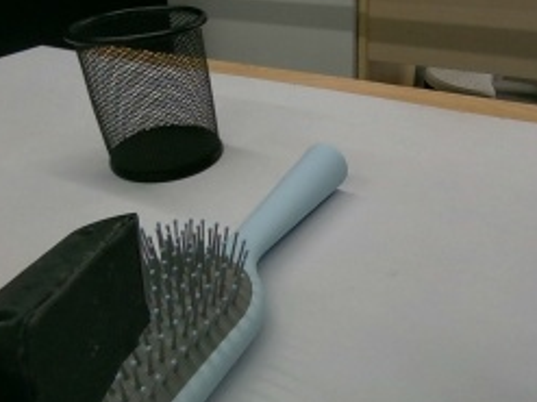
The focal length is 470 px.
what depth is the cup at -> 0.28 m
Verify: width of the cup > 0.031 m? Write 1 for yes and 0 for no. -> 1
